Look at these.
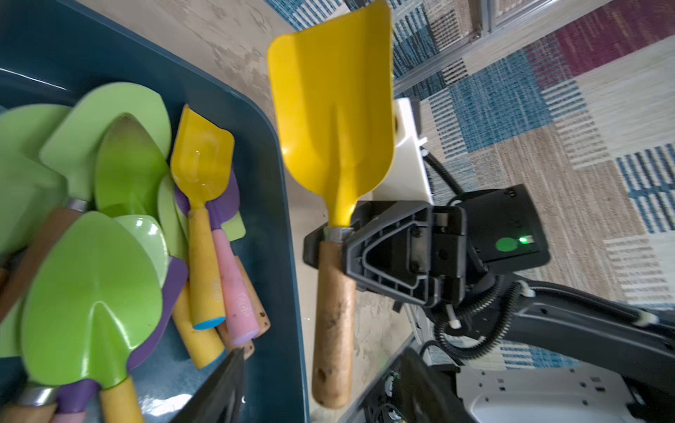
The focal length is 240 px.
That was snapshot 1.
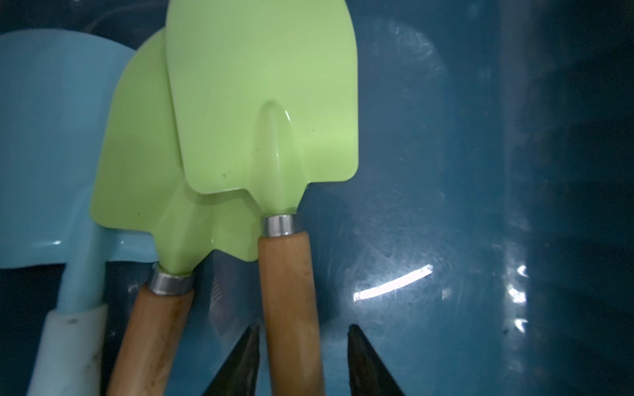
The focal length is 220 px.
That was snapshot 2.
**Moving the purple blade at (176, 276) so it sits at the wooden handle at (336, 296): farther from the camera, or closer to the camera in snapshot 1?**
Closer.

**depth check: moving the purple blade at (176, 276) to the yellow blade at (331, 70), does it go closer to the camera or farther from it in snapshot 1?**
Closer.

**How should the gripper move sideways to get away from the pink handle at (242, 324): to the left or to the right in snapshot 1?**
Right.

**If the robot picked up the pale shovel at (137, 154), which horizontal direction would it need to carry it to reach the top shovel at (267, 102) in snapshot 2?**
Right.

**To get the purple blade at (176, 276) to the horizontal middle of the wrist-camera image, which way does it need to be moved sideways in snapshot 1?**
Right.

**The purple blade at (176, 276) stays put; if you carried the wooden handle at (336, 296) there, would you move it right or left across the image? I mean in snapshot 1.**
Left.

